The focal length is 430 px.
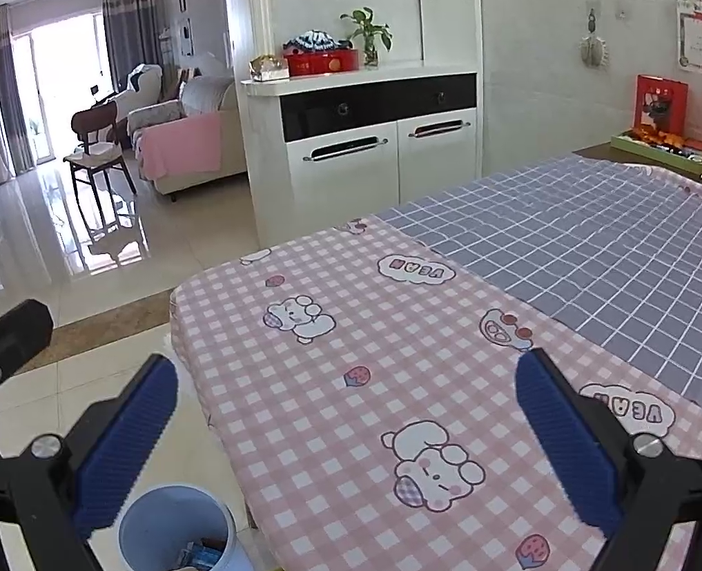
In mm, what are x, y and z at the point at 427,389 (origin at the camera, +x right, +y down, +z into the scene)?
(64, 89, 349)

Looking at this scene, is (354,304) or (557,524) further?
(354,304)

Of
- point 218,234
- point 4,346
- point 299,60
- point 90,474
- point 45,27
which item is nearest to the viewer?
point 90,474

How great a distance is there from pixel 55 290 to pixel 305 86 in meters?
1.71

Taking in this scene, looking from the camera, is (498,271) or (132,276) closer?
(498,271)

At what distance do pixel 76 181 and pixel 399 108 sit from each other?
2.96 metres

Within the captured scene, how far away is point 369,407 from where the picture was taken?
0.34 metres

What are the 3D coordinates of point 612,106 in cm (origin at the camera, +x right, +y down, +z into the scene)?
(87.5, -56.4, 112.1)

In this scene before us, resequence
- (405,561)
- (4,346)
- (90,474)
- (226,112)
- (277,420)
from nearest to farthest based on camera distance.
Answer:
(90,474), (4,346), (405,561), (277,420), (226,112)

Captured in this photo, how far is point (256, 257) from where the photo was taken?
553mm

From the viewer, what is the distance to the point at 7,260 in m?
2.18

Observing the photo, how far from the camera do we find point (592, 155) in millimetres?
875

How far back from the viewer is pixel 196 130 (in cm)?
259.2

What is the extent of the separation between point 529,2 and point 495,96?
0.42 meters

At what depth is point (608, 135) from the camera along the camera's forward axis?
3.872ft

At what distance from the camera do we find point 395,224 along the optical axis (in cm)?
61.6

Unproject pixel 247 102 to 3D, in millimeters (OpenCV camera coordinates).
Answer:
(-385, -670, 1435)

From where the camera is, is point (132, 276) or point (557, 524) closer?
point (557, 524)

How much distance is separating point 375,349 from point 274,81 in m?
1.05

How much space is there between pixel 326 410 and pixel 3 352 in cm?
26.6

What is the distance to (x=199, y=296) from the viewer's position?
0.48 metres

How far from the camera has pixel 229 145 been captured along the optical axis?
9.145ft

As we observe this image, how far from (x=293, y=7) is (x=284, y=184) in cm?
68.8
